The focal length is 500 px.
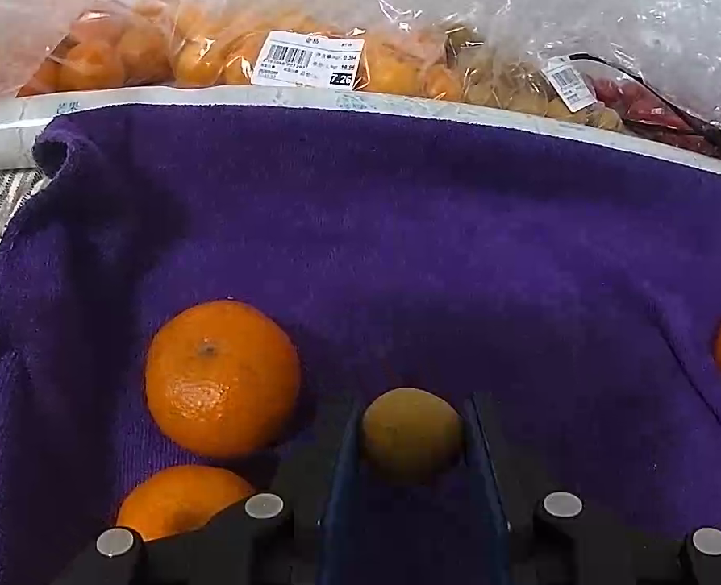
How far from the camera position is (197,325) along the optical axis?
121 mm

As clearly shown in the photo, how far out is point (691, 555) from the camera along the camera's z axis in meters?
0.059

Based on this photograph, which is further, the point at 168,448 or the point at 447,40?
the point at 447,40

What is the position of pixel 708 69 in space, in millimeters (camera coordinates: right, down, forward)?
(255, -168, 275)

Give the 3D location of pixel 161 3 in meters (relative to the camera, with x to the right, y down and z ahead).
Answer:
(-0.133, -0.183, 0.262)

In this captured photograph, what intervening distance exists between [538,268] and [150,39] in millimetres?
251

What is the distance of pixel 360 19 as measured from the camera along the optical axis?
0.861 feet

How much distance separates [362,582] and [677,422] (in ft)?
0.421

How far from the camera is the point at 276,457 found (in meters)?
0.132

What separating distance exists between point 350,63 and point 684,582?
0.850 ft

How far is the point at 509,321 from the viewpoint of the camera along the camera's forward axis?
17.6 cm

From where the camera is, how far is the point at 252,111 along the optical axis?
0.187 metres

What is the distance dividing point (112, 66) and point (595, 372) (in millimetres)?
281

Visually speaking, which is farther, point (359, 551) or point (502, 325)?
point (502, 325)

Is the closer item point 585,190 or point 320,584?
point 320,584

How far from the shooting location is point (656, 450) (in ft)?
0.480

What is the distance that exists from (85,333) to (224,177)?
0.087 m

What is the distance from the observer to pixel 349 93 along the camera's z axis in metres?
0.213

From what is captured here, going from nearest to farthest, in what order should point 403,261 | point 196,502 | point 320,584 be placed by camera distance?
point 320,584 < point 196,502 < point 403,261

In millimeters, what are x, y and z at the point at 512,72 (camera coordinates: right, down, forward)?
(87, -129, 261)

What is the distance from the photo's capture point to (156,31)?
0.829 ft

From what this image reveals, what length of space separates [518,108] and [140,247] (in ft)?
0.682

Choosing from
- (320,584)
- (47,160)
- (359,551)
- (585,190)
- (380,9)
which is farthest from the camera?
(380,9)
